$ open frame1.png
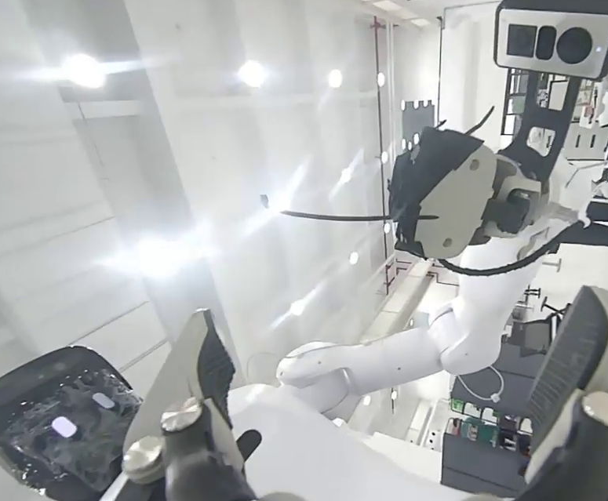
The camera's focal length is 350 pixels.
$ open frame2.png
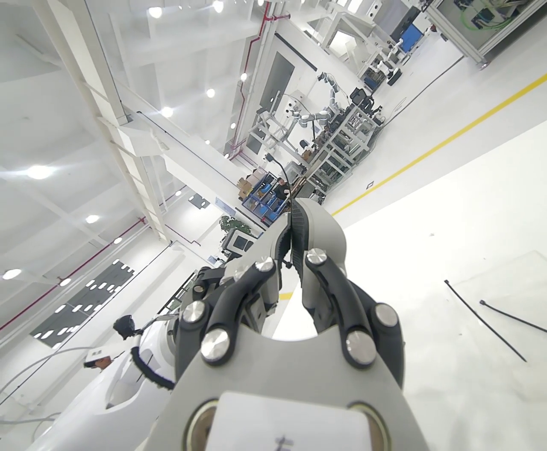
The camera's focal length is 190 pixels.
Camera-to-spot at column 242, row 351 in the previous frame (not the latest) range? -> 507 cm
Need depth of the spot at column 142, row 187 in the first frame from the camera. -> 419 cm
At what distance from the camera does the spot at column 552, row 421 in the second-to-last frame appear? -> 7 cm
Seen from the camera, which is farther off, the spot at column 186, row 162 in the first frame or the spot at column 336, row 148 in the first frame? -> The spot at column 336, row 148 in the first frame
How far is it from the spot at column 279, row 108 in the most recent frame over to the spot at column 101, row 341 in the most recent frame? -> 833 cm
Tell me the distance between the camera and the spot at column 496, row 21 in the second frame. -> 195 cm
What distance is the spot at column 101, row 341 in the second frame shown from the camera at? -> 491 cm
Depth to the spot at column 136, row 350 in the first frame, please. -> 404 cm
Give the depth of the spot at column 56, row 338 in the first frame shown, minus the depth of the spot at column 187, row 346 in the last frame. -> 333 cm
